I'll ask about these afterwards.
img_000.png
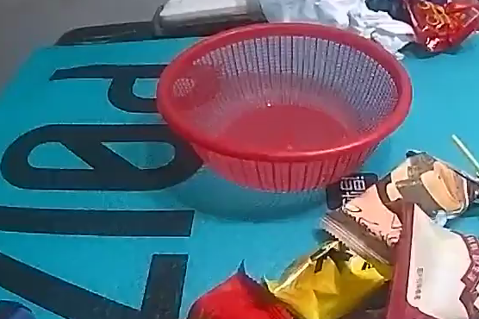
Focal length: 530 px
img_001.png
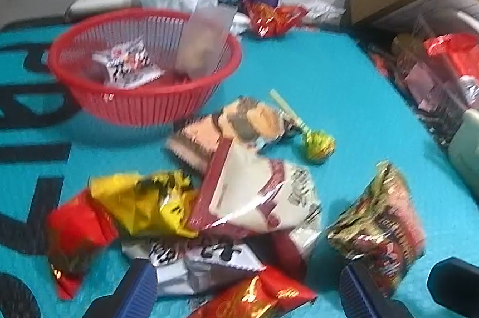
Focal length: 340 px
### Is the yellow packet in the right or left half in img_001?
left

